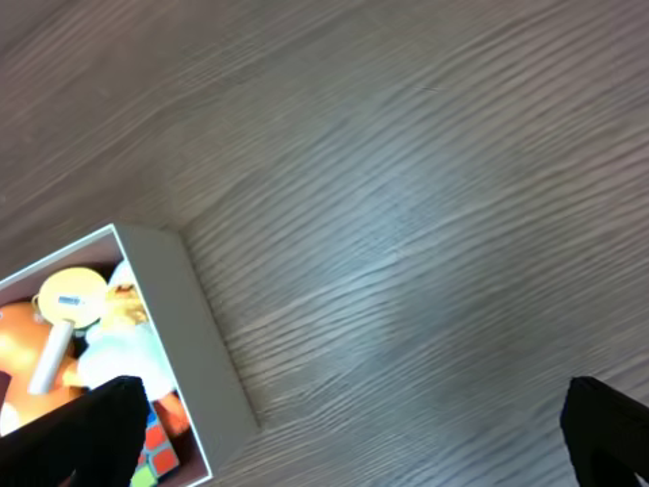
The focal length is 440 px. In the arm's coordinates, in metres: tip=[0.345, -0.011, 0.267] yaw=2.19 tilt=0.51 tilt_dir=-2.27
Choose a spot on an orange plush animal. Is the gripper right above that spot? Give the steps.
Orange plush animal: at (10, 338)
Spot straight below the gripper: (395, 303)
Offset right in the picture ≈ -0.313 m
Offset up in the picture ≈ -0.031 m
Picture right, in the arm's axes = (cos(yaw), sin(yaw)) = (cos(2.19), sin(2.19)) = (-0.580, 0.814)
Picture up, in the arm's axes = (-sin(yaw), cos(yaw)) = (-0.814, -0.580)
Move = offset right · picture right + offset up · picture up = -0.313 · (-0.580, 0.814) + (-0.031) · (-0.814, -0.580) = (0.207, -0.237) m
Target = tip + move = (0.345, -0.011) + (0.207, -0.237) = (0.552, -0.248) m
Distance to move = √(0.207² + (-0.237)²) = 0.315 m
Lined up (within 0.02 m)? 0.315 ≥ 0.02, so no
